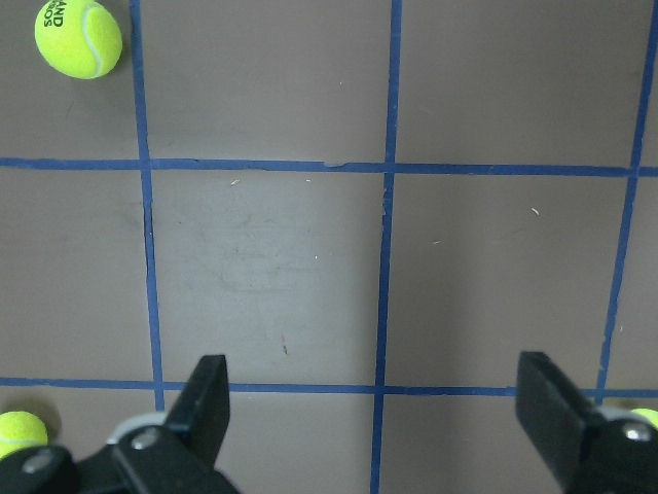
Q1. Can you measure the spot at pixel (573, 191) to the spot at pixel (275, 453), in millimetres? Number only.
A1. 421

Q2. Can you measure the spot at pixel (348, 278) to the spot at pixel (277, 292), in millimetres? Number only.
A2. 75

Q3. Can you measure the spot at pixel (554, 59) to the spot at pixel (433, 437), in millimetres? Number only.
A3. 408

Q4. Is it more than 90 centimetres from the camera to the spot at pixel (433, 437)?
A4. No

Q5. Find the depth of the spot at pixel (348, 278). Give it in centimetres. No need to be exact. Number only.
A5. 49

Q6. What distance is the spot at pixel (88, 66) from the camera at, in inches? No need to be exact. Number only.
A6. 16

